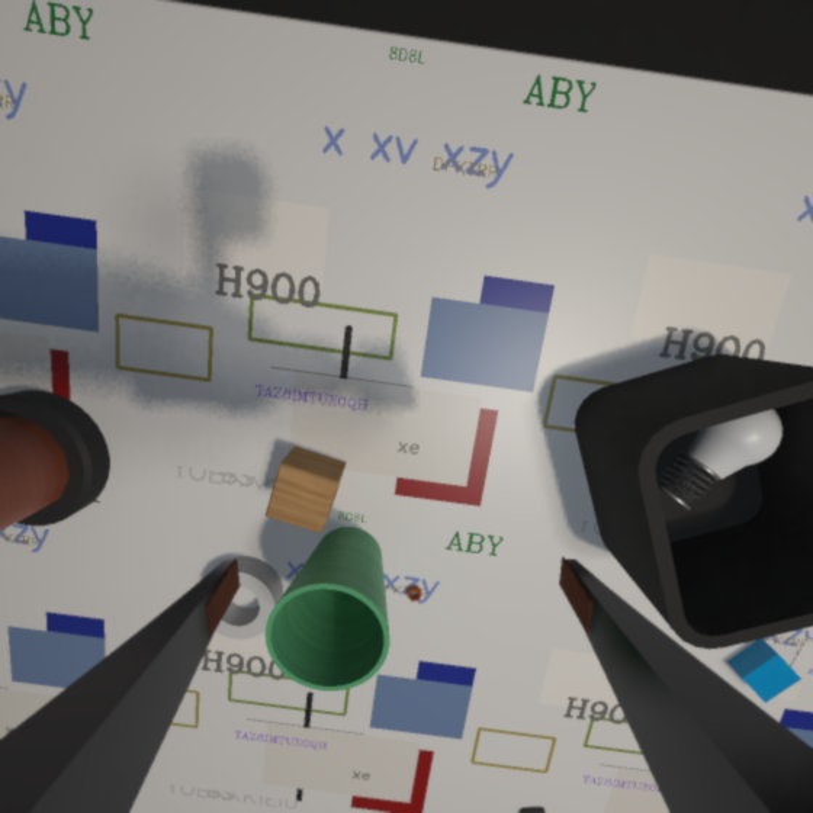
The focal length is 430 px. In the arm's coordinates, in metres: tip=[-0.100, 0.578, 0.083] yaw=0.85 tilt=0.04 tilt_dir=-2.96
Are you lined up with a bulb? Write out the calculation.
Bulb: at (720, 453)
Going straight down, the gripper lands at: (407, 437)
Gap right in the image ≈ 0.179 m
Gap up in the image ≈ 0.004 m
Image right, in the arm's axes = (cos(yaw), sin(yaw)) = (cos(0.85), sin(0.85)) = (0.660, 0.751)
Image up, in the arm's axes = (-sin(yaw), cos(yaw)) = (-0.751, 0.660)
Move = gap right · image right + gap up · image up = 0.179 · (0.660, 0.751) + 0.004 · (-0.751, 0.660) = (0.115, 0.137) m
Goal = tip + move = (-0.100, 0.578) + (0.115, 0.137) = (0.015, 0.715) m
Distance to move = √(0.115² + 0.137²) = 0.179 m
Lined up (within 0.02 m)? 0.179 ≥ 0.02, so no
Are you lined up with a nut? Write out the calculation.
Nut: at (417, 595)
Going straight down, the gripper lands at: (407, 437)
Gap right in the image ≈ 0.008 m
Gap up in the image ≈ -0.118 m
Image right, in the arm's axes = (cos(yaw), sin(yaw)) = (cos(0.85), sin(0.85)) = (0.660, 0.751)
Image up, in the arm's axes = (-sin(yaw), cos(yaw)) = (-0.751, 0.660)
Move = gap right · image right + gap up · image up = 0.008 · (0.660, 0.751) + (-0.118) · (-0.751, 0.660) = (0.094, -0.072) m
Goal = tip + move = (-0.100, 0.578) + (0.094, -0.072) = (-0.006, 0.506) m
Distance to move = √(0.094² + (-0.072)²) = 0.118 m
Lined up (within 0.02 m)? 0.118 ≥ 0.02, so no
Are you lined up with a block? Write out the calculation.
Block: at (305, 488)
Going straight down, the gripper lands at: (407, 437)
Gap right in the image ≈ -0.060 m
Gap up in the image ≈ -0.022 m
Image right, in the arm's axes = (cos(yaw), sin(yaw)) = (cos(0.85), sin(0.85)) = (0.660, 0.751)
Image up, in the arm's axes = (-sin(yaw), cos(yaw)) = (-0.751, 0.660)
Move = gap right · image right + gap up · image up = -0.060 · (0.660, 0.751) + (-0.022) · (-0.751, 0.660) = (-0.023, -0.060) m
Goal = tip + move = (-0.100, 0.578) + (-0.023, -0.060) = (-0.123, 0.518) m
Distance to move = √((-0.023)² + (-0.060)²) = 0.064 m
Lined up (within 0.02 m)? 0.064 ≥ 0.02, so no
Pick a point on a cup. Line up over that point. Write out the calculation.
Cup: at (333, 620)
Going straight down, the gripper lands at: (407, 437)
Gap right in the image ≈ -0.047 m
Gap up in the image ≈ -0.113 m
Image right, in the arm's axes = (cos(yaw), sin(yaw)) = (cos(0.85), sin(0.85)) = (0.660, 0.751)
Image up, in the arm's axes = (-sin(yaw), cos(yaw)) = (-0.751, 0.660)
Move = gap right · image right + gap up · image up = -0.047 · (0.660, 0.751) + (-0.113) · (-0.751, 0.660) = (0.054, -0.110) m
Goal = tip + move = (-0.100, 0.578) + (0.054, -0.110) = (-0.046, 0.468) m
Distance to move = √(0.054² + (-0.110)²) = 0.123 m
Lined up to begin with (within 0.02 m)? 0.123 ≥ 0.02, so no
